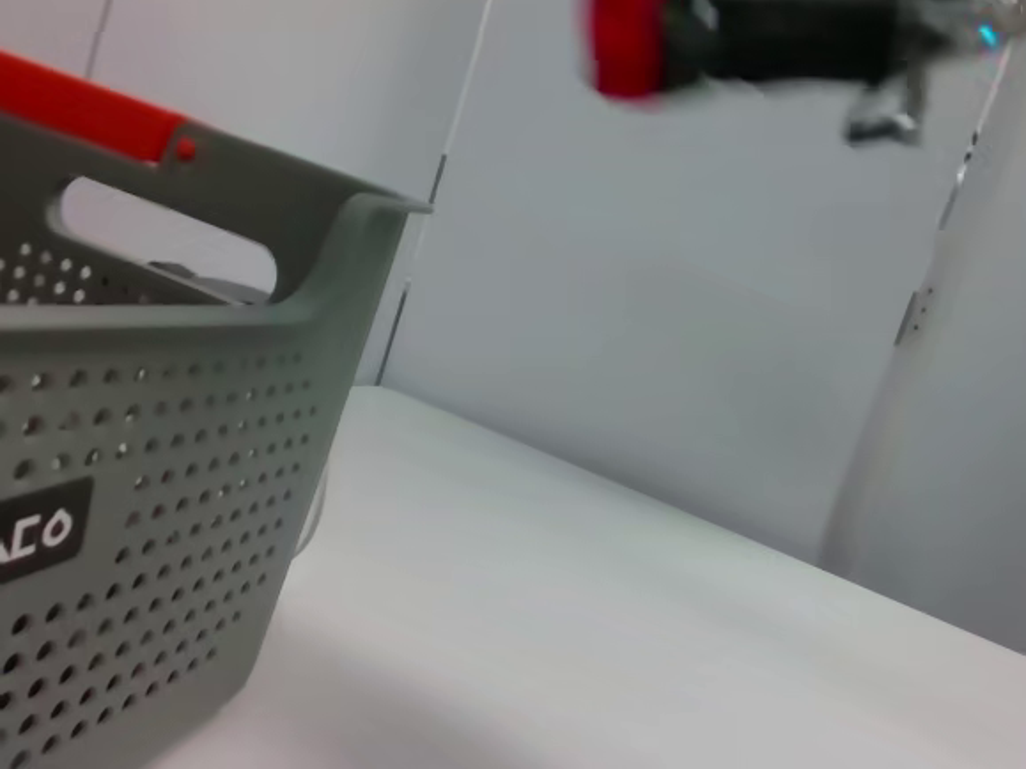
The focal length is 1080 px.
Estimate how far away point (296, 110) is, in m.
0.710
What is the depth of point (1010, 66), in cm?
80.7
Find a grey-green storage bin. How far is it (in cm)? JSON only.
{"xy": [171, 413], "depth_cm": 27.9}
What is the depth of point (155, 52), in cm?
58.3
